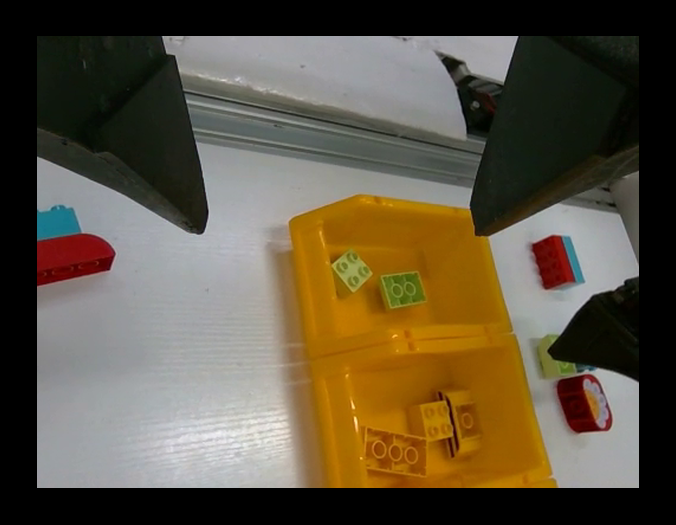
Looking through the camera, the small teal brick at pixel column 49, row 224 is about 29.0 centimetres away.
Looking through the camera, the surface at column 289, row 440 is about 35.0 centimetres away.
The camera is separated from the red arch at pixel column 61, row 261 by 28.5 centimetres.
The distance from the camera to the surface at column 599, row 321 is 38.3 centimetres.
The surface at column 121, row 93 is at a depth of 8.6 centimetres.
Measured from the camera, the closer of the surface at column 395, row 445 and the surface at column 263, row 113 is the surface at column 395, row 445.
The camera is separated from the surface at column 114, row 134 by 8.3 centimetres.
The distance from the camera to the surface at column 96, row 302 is 31.5 centimetres.
